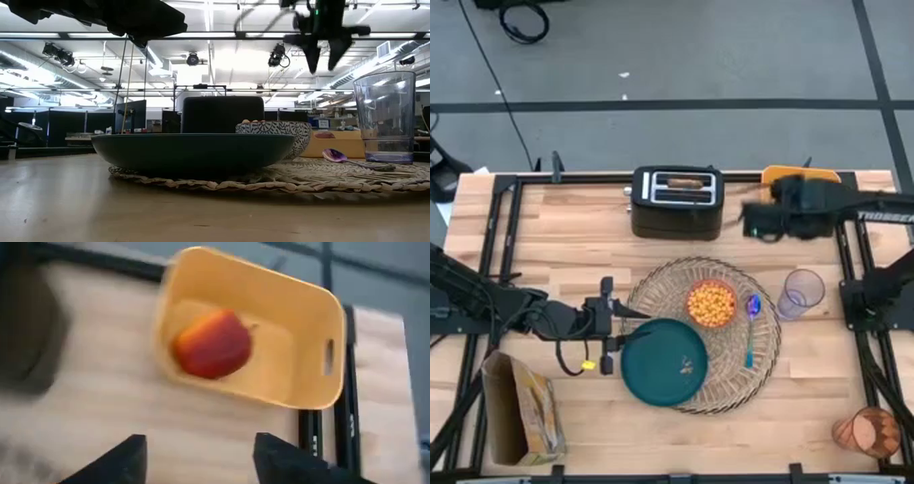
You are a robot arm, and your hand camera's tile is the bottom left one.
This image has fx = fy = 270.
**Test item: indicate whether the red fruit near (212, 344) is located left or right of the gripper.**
right

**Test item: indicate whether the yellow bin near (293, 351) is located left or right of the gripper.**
right

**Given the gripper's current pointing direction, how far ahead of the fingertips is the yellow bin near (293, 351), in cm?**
26.0 cm

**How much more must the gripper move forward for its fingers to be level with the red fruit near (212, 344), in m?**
0.190 m

